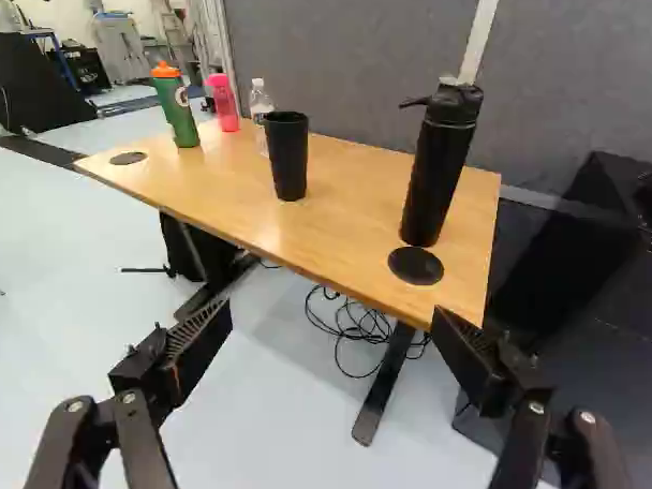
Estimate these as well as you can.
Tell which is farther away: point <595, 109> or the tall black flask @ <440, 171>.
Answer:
point <595, 109>
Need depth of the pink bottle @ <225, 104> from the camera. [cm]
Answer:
88.0 cm
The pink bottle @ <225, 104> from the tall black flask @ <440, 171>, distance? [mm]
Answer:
804 mm
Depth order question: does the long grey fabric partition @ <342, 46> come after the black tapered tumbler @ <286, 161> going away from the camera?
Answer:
yes
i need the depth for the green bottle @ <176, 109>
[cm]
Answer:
73.3 cm
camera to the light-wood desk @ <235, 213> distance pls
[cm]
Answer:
54.3 cm
